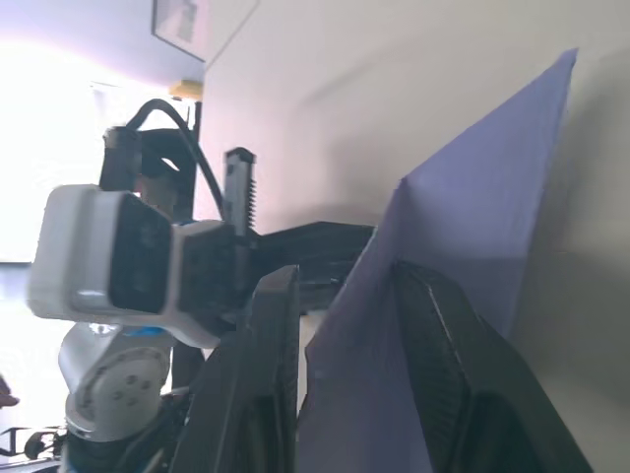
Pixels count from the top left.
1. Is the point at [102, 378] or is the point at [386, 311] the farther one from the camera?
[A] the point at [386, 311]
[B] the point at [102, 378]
B
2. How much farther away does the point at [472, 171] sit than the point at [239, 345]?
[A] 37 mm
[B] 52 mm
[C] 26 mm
C
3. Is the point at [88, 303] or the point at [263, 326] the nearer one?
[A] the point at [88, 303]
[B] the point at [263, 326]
B
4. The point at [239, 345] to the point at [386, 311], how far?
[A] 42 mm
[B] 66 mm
A
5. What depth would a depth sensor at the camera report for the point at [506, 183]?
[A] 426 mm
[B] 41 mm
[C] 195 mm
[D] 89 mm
D
